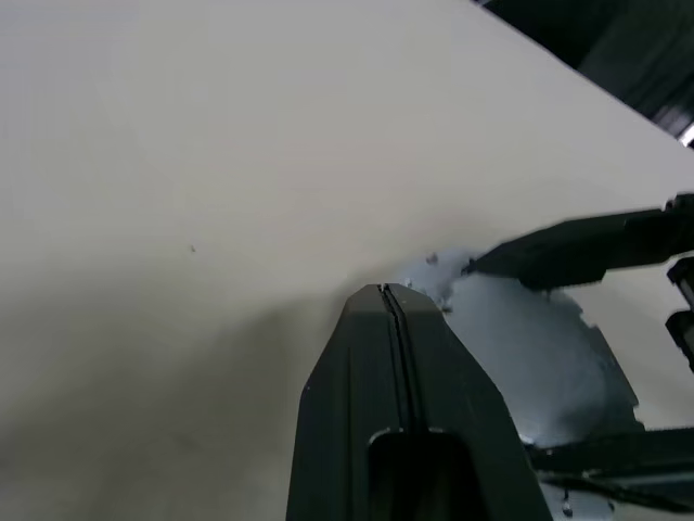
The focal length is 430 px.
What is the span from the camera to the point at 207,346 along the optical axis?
146 mm

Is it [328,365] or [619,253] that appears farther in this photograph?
[619,253]

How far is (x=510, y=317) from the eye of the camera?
0.15 metres

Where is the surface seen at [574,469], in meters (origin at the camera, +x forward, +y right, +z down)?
(0.104, 0.057, 0.052)

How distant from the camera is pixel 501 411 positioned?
2.38 inches

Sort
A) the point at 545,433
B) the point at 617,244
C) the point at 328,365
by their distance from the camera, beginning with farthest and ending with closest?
1. the point at 617,244
2. the point at 545,433
3. the point at 328,365

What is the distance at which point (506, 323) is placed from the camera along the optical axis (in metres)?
0.15

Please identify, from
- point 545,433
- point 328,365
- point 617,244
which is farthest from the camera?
point 617,244

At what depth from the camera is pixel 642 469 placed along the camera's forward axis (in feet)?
0.33

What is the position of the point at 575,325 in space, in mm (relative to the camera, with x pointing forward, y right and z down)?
(155, 85, 24)

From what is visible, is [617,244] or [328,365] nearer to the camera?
[328,365]

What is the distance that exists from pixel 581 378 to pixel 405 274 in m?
0.07

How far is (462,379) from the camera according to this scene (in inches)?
2.48

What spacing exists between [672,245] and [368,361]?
5.99 inches

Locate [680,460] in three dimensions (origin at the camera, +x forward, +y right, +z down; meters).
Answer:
(0.100, 0.081, 0.049)

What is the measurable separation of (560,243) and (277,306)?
0.11 metres

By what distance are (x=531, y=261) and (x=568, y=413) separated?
5.2 centimetres

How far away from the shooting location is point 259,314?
6.38 inches

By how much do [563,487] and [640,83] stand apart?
114.2 centimetres

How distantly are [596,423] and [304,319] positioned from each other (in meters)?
0.10

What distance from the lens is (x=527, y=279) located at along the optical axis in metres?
0.16

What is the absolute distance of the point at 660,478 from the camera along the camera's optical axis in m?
0.10
